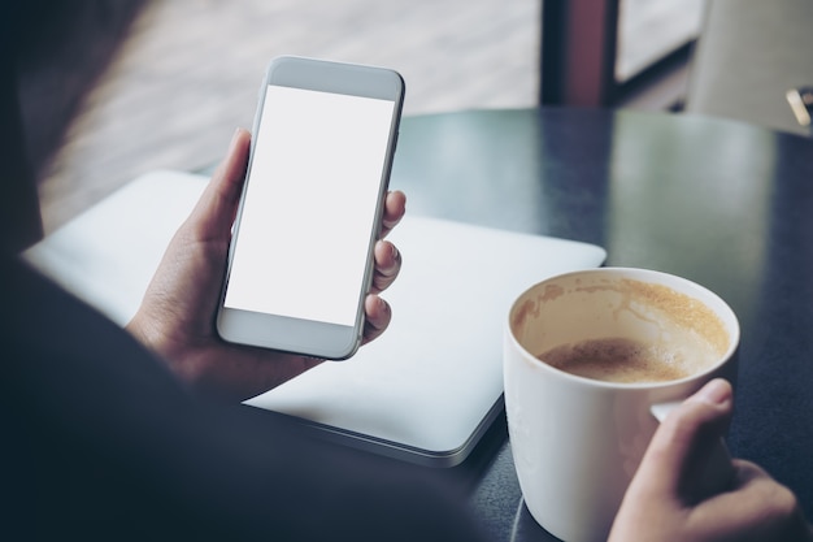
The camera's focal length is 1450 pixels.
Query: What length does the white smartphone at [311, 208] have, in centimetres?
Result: It comes to about 13.9 centimetres.
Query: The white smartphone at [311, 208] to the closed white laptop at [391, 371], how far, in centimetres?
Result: About 8.8 centimetres.
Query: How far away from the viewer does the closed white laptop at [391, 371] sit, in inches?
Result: Somewhere near 26.5 inches.
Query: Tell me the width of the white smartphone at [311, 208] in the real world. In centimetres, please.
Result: Best guess: 6.6 centimetres.
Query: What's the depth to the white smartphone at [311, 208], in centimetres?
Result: I'd estimate 69.3 centimetres.
